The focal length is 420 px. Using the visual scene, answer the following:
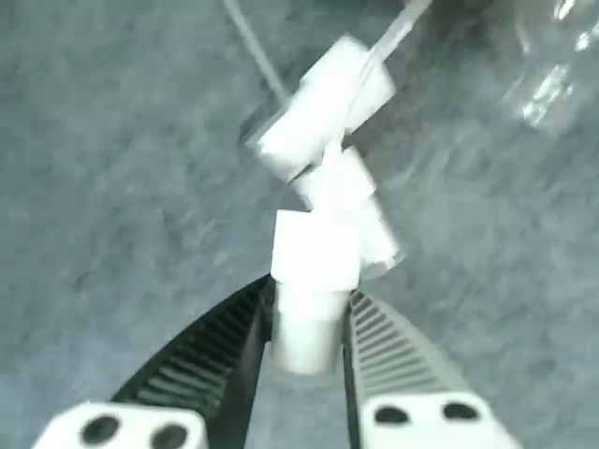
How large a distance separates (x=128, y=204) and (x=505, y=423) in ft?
0.566

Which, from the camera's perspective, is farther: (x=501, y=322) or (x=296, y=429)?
(x=296, y=429)

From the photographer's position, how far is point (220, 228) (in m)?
0.165

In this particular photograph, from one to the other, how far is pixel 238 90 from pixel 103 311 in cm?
11.5

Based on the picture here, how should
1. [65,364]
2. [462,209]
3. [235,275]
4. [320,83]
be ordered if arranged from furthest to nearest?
1. [65,364]
2. [235,275]
3. [462,209]
4. [320,83]

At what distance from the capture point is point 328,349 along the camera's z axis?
11.4cm

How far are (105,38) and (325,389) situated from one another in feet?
0.521

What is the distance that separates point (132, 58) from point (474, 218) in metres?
0.131

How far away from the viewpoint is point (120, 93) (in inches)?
6.06

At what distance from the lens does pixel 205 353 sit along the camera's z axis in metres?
0.093

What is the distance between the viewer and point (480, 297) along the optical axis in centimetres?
15.4

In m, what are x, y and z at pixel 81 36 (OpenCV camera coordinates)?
(-0.077, -0.066, 0.149)

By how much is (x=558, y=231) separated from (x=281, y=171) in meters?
0.096

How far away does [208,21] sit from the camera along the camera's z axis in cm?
14.1

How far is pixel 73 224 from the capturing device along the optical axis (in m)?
0.176

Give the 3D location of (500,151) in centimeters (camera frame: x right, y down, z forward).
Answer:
(6.5, -2.4, 13.8)

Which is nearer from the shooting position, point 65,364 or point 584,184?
point 584,184

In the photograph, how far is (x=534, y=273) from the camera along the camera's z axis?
14.8cm

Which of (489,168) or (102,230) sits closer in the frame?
(489,168)

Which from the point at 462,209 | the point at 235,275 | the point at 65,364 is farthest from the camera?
the point at 65,364

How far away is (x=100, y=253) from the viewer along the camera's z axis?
0.585ft

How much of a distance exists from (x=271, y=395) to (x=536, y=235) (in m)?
0.123

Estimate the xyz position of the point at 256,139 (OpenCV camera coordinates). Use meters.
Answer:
(-0.015, -0.030, 0.151)
